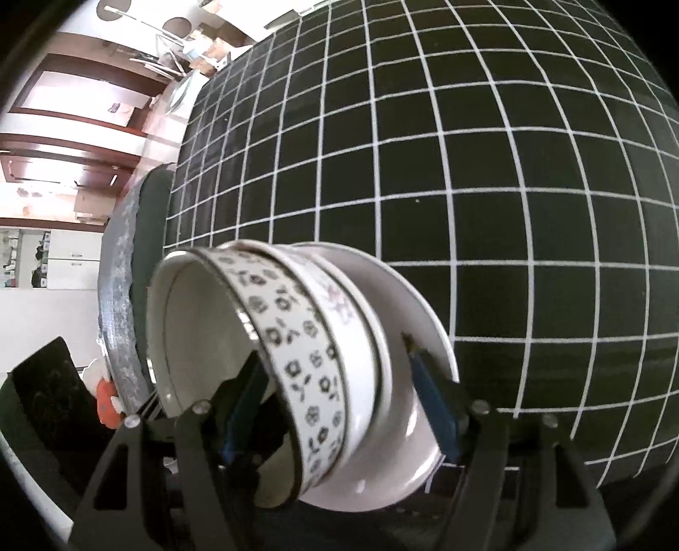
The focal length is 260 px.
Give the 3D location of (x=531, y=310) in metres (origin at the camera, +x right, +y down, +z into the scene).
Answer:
(0.116, 0.014, 0.125)

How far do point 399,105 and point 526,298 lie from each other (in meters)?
0.170

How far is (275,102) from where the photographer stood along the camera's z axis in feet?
0.772

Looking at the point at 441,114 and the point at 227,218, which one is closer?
the point at 441,114

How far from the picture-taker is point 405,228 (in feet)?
0.548

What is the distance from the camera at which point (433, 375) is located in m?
0.093

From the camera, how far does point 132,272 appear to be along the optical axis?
0.486 m

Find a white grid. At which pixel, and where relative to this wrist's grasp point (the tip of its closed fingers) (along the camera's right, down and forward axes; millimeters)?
(509, 170), offset (110, -113, 1)

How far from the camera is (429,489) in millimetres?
147

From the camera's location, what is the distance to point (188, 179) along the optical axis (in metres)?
0.322

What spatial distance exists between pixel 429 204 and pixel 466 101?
0.093 metres

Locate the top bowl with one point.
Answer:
(306,352)

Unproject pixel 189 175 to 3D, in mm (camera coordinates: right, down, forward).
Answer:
(-231, -172, 322)

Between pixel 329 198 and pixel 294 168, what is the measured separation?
5.3 cm

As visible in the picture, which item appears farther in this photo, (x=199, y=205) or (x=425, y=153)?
(x=199, y=205)

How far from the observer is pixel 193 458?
0.051m

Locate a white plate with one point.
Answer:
(418, 335)

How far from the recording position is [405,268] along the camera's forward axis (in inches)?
6.57

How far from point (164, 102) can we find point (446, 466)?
132.97 inches
